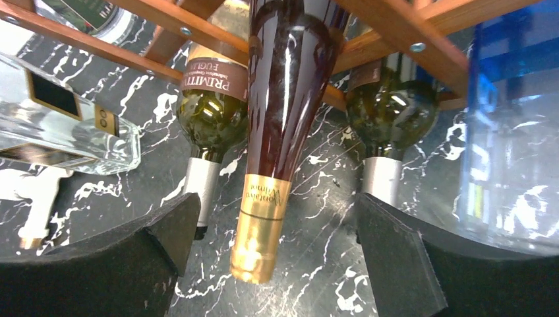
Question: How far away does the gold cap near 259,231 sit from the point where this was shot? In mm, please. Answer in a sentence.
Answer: The gold cap near 259,231 lies at roughly 169 millimeters from the camera.

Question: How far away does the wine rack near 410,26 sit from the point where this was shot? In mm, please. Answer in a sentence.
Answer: The wine rack near 410,26 lies at roughly 152 millimeters from the camera.

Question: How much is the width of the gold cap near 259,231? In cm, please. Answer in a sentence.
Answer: To fit around the gold cap near 259,231, the fingers should spread 2.6 centimeters.

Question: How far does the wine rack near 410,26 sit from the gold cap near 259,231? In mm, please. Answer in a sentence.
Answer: The distance from the gold cap near 259,231 to the wine rack near 410,26 is 141 millimeters.

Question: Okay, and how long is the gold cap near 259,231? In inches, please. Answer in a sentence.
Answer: In real life, the gold cap near 259,231 is about 1.5 inches long.

